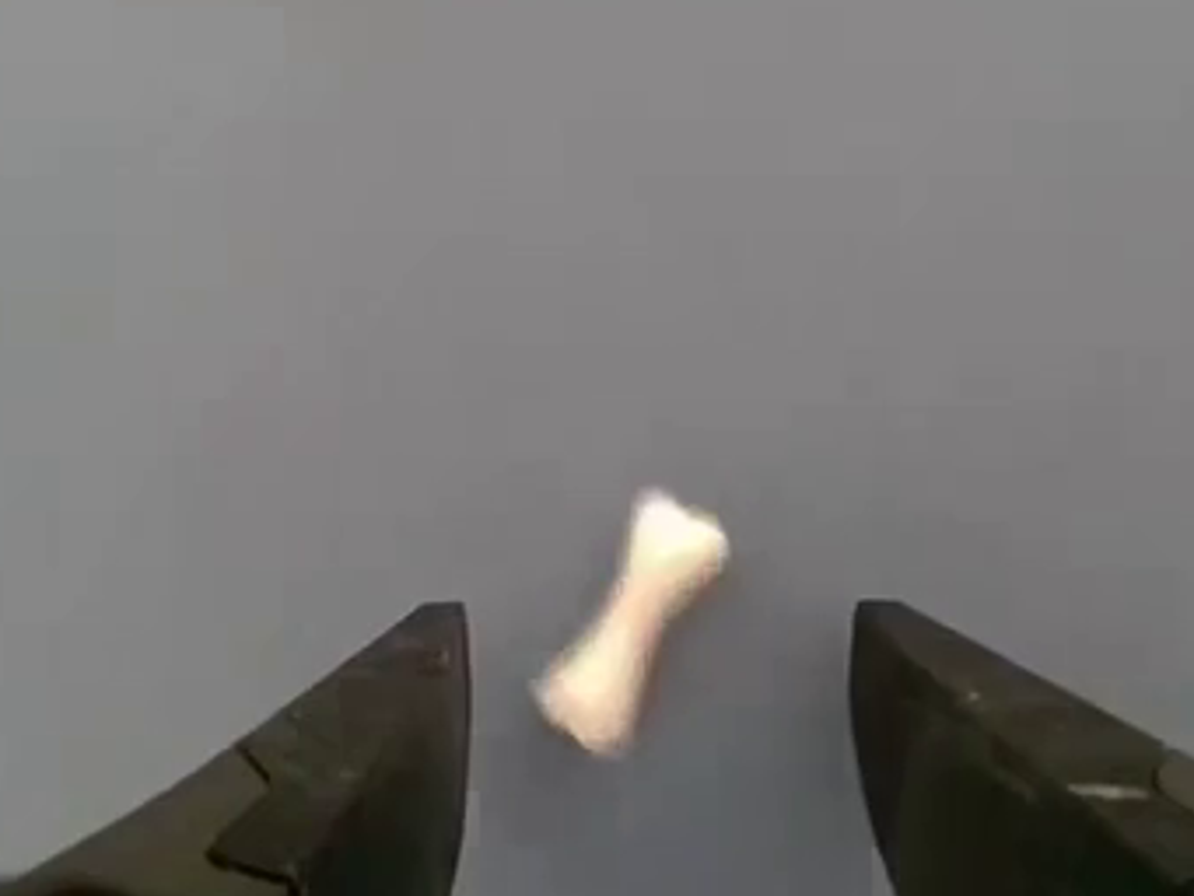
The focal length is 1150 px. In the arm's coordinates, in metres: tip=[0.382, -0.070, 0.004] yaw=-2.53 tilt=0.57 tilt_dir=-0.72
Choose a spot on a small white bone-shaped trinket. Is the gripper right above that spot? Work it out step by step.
Small white bone-shaped trinket: at (635, 624)
Where the gripper would land: (674, 656)
Offset right in the image ≈ -0.004 m
Offset up in the image ≈ 0.004 m
Image right, in the arm's axes = (cos(yaw), sin(yaw)) = (cos(-2.53), sin(-2.53)) = (-0.819, -0.574)
Image up, in the arm's axes = (-sin(yaw), cos(yaw)) = (0.574, -0.819)
Move = offset right · image right + offset up · image up = -0.004 · (-0.819, -0.574) + 0.004 · (0.574, -0.819) = (0.006, -0.001) m
Goal = tip + move = (0.382, -0.070) + (0.006, -0.001) = (0.388, -0.071) m
Distance to move = √(0.006² + (-0.001)²) = 0.006 m
Lined up (within 0.02 m)? 0.006 < 0.02, so yes
